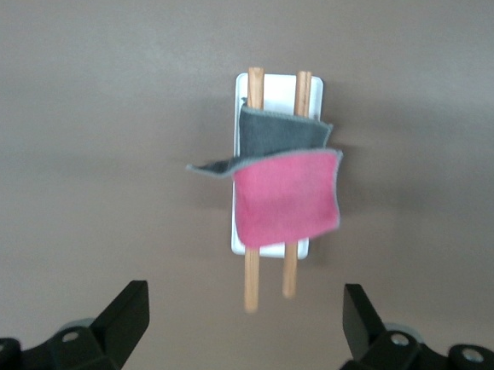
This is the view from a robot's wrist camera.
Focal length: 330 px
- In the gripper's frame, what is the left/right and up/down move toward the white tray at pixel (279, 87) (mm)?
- It's 24 millimeters right and 150 millimeters up in the gripper's frame.
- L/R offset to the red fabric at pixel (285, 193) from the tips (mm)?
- Should be 27 millimeters right.
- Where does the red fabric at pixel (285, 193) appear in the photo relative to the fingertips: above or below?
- The red fabric at pixel (285, 193) appears above the fingertips in the photo.
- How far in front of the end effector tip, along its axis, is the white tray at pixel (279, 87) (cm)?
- 25.4 centimeters along the approach axis.
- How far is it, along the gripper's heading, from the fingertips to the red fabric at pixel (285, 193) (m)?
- About 0.157 meters.
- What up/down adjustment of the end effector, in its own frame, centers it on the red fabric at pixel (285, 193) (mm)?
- The TCP, moving up or down in gripper coordinates to center on the red fabric at pixel (285, 193), needs to go 32 millimeters up.
